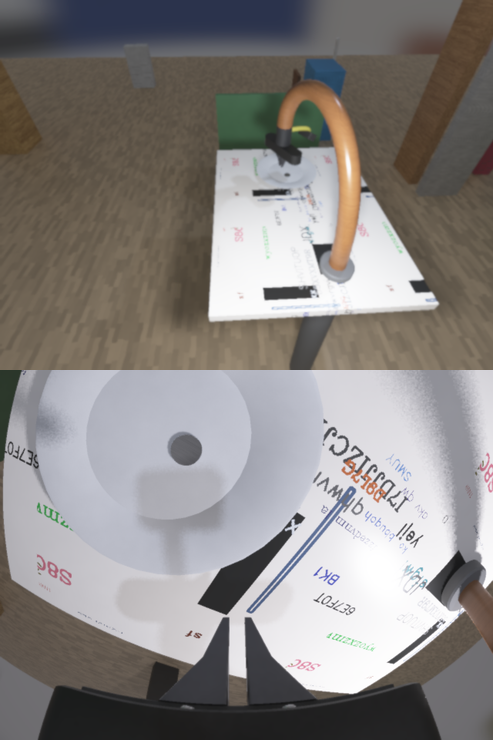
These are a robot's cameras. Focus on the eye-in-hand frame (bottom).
Out of the plate @ (x=160, y=497) and point (x=163, y=436), closest to the camera is point (x=163, y=436).
The z-distance from the camera to the coin @ (x=185, y=450) is 15.0 cm.
From the viewpoint of this photo, point (x=452, y=390) is 11.6 cm away.
